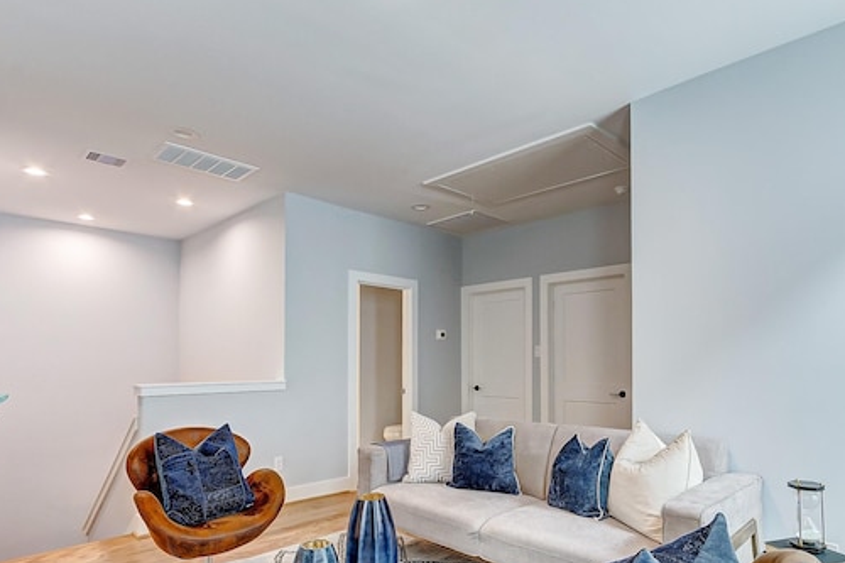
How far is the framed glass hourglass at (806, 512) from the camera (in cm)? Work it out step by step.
Edges: (806, 479), (807, 550)
Actual size: about 25.4 cm
Size in pixels = sqrt((807 - 806)^2 + (550 - 479)^2) = 71 px
Focal length: about 520 px
Depth = focal length * actual size / size in pixels = 520 * 25.4 / 71 = 186.0 cm
